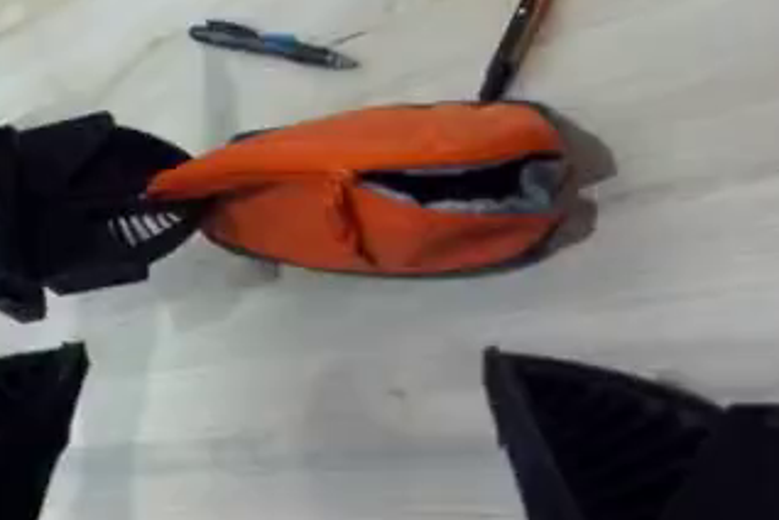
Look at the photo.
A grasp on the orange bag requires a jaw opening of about 3.0 in.
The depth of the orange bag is 15.4 in.
